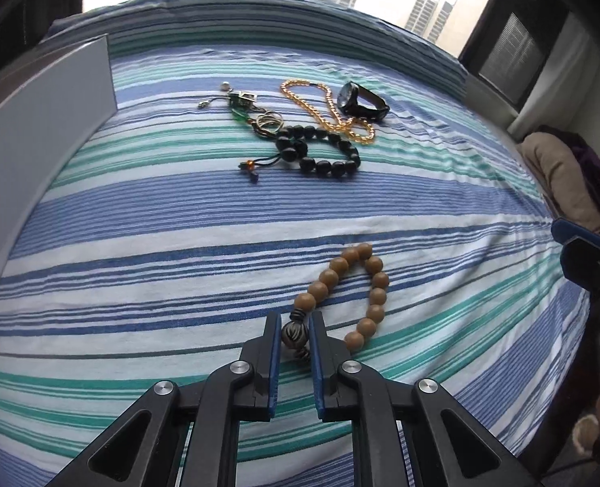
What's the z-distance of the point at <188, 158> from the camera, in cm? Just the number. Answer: 18
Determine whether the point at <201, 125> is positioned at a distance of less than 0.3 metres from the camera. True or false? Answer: true
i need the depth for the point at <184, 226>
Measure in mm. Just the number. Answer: 146
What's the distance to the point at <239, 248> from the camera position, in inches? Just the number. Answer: 6
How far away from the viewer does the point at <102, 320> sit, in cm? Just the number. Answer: 10
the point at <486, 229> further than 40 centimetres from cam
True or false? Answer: false
